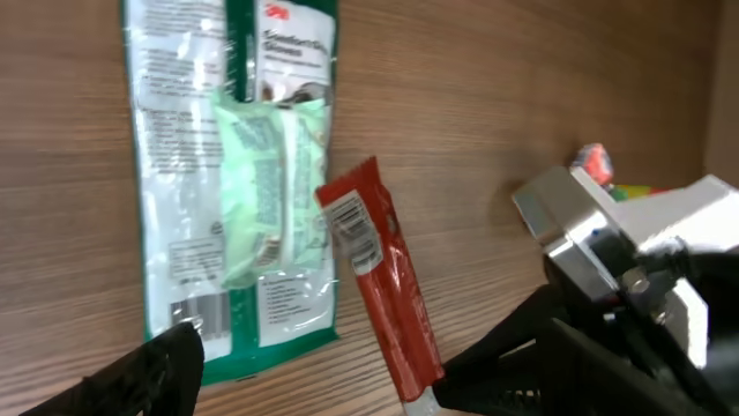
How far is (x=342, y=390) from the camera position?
327 millimetres

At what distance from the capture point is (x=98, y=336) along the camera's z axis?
225mm

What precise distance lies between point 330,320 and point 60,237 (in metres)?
0.185

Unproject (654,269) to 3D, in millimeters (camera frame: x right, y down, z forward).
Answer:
(86, 18, 112)

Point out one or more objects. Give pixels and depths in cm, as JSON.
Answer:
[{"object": "barcode", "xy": [355, 227], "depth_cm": 15.2}, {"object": "red stick packet", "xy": [383, 294], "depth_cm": 16.4}]

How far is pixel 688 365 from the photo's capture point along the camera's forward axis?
0.451 feet

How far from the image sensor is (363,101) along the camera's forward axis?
0.306m

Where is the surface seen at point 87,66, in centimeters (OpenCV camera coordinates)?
(-15.9, -8.0, 20.8)

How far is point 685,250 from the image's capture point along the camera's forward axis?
4.47 inches

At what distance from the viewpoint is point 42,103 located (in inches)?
7.87

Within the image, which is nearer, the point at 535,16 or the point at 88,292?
the point at 88,292

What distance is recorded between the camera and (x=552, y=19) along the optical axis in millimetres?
429

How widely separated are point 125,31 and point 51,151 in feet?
0.257

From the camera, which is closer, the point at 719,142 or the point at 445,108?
the point at 445,108

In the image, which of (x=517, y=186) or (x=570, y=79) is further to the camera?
(x=570, y=79)

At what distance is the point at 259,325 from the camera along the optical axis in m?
0.265

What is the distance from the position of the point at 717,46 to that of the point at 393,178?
787 millimetres

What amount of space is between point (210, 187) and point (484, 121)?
0.904 feet
